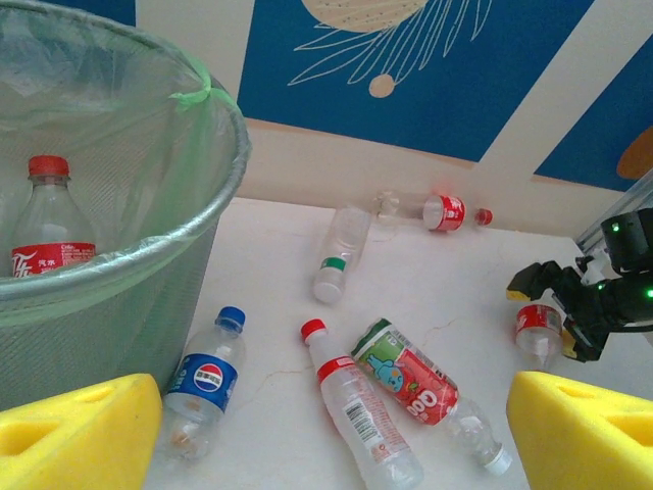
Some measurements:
1. Which side of the blue-labelled bottle @ (196,400), right or left from the camera's view, can a gripper come in from sideways with no risk of bumping the red-labelled bottle @ (53,239)?
Right.
2. From the camera's perspective, is 'to the left of the red cap @ (42,163)' a wrong description of where the blue-labelled bottle @ (196,400) is?
Yes.
3. Suppose the red-labelled bottle @ (53,239) gets flicked horizontally so it leaves the picture as soon as possible. Does it go right or left?
Left.
